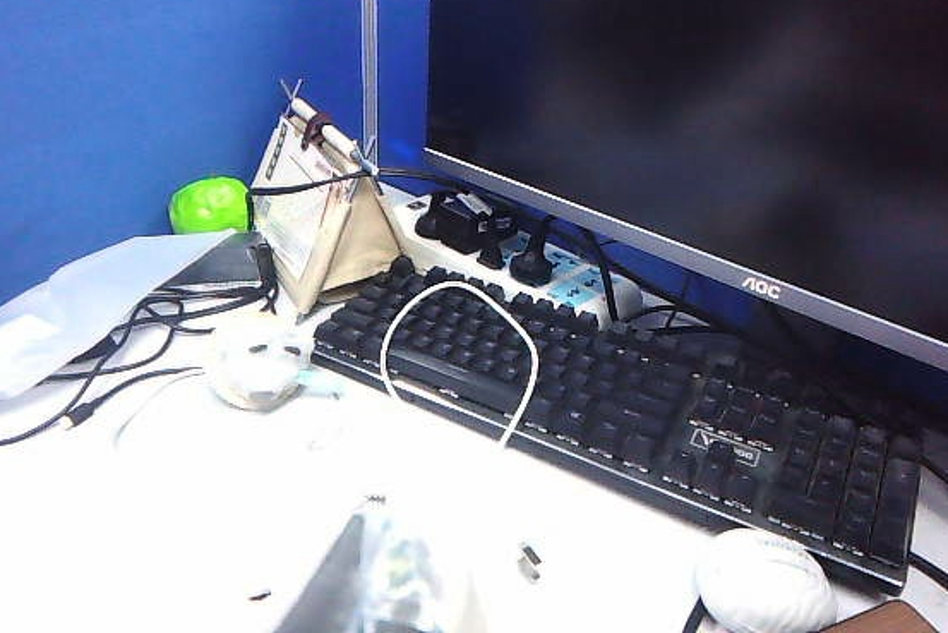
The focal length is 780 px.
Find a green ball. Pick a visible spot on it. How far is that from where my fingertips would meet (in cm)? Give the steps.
Where the fingertips would meet: at (372, 522), depth: about 9.6 cm
Green ball: at (204, 204), depth: about 74.3 cm
Ahead = object depth - fingertip depth = 74.3 - 9.6 = 64.7 cm
Right of the fingertips: about -22.0 cm
Down from the fingertips: about -5.0 cm
Total distance = sqrt(ahead^2 + right^2 + down^2) = sqrt(64.7^2 + (-22.0)^2 + (-5.0)^2) = 68.5 cm
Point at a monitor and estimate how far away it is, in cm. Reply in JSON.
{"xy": [707, 40], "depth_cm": 47.7}
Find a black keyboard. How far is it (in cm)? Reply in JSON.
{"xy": [719, 440], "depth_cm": 51.8}
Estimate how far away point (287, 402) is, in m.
0.594
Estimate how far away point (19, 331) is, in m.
0.614
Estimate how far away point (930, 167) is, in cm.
41.6
